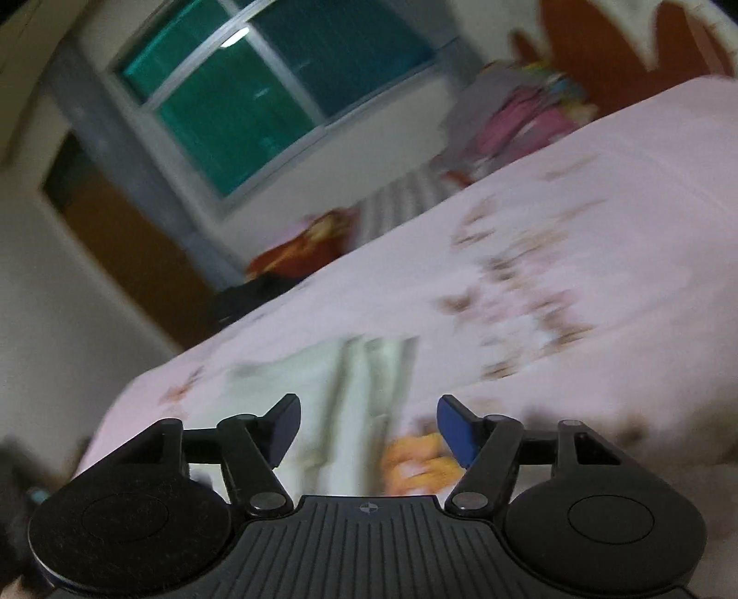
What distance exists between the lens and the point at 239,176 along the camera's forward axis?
1847mm

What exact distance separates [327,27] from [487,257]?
181.6 centimetres

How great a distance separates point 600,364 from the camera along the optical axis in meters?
0.185

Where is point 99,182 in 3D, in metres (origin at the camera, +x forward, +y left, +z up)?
(1.709, 1.873, 0.955)

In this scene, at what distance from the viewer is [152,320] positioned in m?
2.398

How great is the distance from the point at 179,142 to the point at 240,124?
0.432 meters

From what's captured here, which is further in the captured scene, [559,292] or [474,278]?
[474,278]

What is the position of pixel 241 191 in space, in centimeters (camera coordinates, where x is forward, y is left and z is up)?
(186.8, 75.9, 76.7)

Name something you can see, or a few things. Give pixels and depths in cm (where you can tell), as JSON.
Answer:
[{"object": "green-tinted window", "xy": [258, 92]}, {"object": "brown door", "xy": [125, 249], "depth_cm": 201.8}, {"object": "bed", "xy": [599, 239], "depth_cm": 25.6}]

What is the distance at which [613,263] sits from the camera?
0.229 meters

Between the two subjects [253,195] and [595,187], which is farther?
[253,195]

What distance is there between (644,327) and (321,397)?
288 mm

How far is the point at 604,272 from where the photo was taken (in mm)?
230

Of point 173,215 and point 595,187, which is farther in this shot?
point 173,215

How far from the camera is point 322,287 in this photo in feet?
1.713

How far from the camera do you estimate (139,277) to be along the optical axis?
2.157 m

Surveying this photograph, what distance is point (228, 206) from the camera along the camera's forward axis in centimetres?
192.1

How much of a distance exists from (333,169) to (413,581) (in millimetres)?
1968
